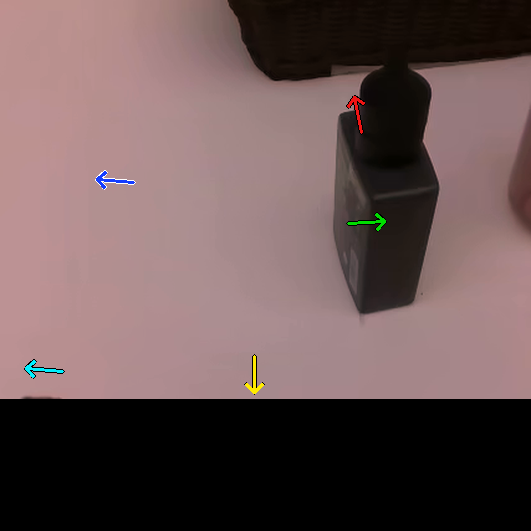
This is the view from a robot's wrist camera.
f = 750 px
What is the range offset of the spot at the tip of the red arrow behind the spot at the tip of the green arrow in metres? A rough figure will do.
Around 0.19 meters

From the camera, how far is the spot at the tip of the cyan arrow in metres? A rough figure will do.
Around 0.41 meters

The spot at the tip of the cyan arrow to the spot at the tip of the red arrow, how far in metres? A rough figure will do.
Around 0.29 meters

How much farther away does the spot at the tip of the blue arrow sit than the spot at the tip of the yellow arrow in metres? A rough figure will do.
Around 0.11 meters

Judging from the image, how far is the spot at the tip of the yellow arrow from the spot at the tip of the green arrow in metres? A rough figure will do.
Around 0.12 meters

